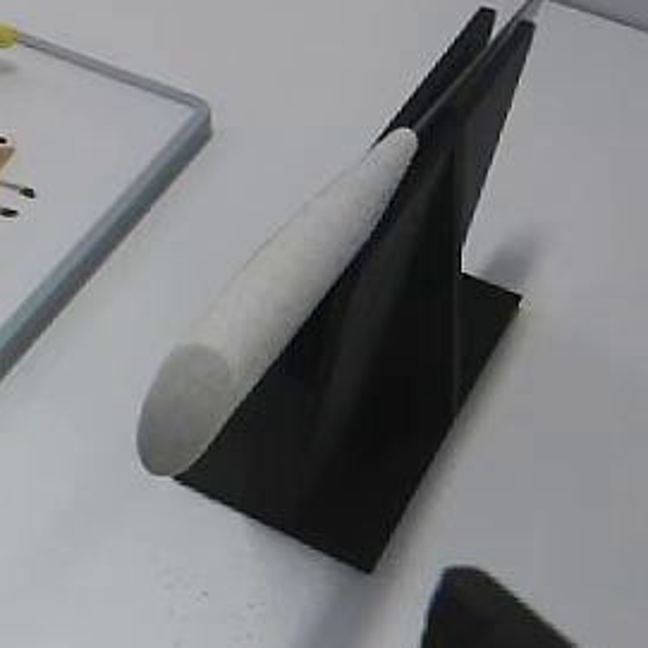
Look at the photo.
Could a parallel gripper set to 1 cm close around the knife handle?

no

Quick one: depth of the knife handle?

About 27.5 cm from the camera.

